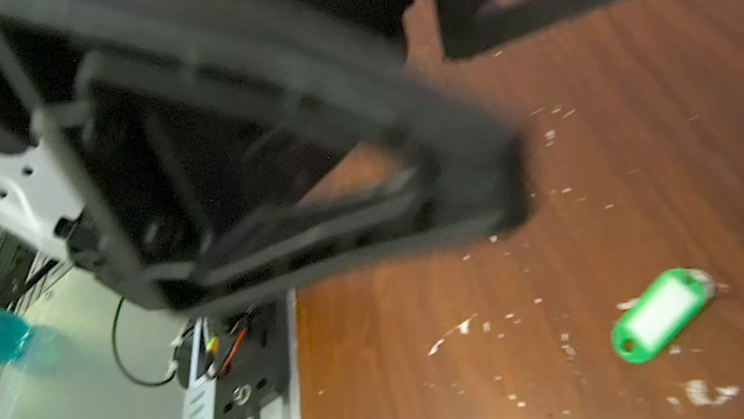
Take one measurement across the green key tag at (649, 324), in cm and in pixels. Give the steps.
Real size: about 5.3 cm
Edges: (620, 356), (701, 270)
Size in pixels = sqrt((701 - 620)^2 + (356 - 270)^2) = 118 px
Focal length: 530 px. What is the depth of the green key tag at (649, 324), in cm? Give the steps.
Distance from the camera = focal length * real size / size in pixels = 530 * 5.3 / 118 = 23.8 cm
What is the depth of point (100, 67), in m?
0.080
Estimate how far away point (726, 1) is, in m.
0.317
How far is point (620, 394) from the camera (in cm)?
24.6
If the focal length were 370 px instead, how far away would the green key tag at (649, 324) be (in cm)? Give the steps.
Distance from the camera = focal length * real size / size in pixels = 370 * 5.3 / 118 = 16.6 cm
